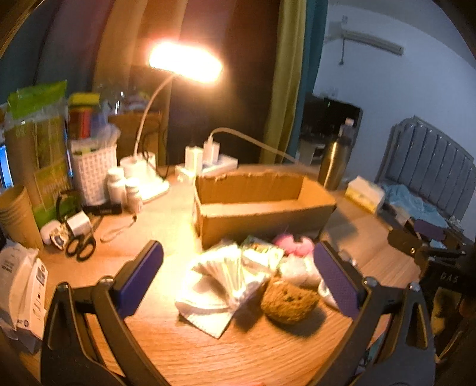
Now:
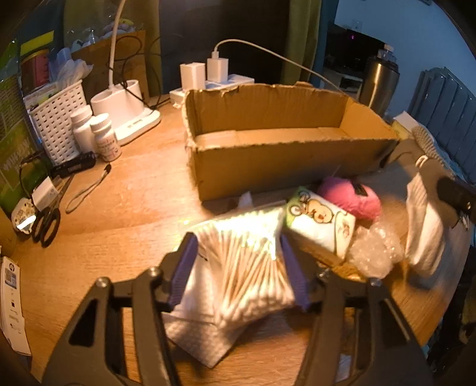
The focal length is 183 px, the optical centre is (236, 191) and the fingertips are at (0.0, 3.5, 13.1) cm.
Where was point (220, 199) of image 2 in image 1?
[213, 245]
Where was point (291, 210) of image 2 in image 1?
[243, 246]
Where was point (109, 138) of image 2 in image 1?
[137, 198]
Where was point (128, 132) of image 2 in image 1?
[148, 195]
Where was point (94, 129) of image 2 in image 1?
[128, 189]
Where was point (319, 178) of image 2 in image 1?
[275, 234]
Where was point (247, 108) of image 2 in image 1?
[231, 189]
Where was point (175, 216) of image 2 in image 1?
[187, 253]
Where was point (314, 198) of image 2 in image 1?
[258, 241]
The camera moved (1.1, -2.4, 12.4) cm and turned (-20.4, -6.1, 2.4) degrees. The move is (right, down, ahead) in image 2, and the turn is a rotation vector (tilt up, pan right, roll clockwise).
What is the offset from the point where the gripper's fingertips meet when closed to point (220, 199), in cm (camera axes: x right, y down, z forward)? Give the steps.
Same point in image 1: (213, 245)
Lens distortion: too large to triangulate
Estimated depth ≈ 17.4 cm
Right of the camera = (x - centre x) × depth / focal length = (220 - 236) × 17.4 / 183 = -1.5 cm
Down from the camera = (y - centre y) × depth / focal length = (199 - 191) × 17.4 / 183 = 0.8 cm
Offset = (right, down, depth) - fingertips = (-1.5, 0.8, 17.4) - (0.0, 3.5, 13.1) = (-1.5, -2.7, 4.3) cm
If I closed now, would that point be between the fingertips? no
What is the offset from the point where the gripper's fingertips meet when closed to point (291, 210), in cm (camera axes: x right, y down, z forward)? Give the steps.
Same point in image 1: (243, 246)
Lens distortion: too large to triangulate
Estimated depth ≈ 13.9 cm
Right of the camera ≈ 4.4 cm
Down from the camera ≈ 1.4 cm
Offset = (right, down, depth) - fingertips = (4.4, 1.4, 13.9) - (0.0, 3.5, 13.1) = (4.4, -2.1, 0.8) cm
If I closed now, would that point be between the fingertips? maybe
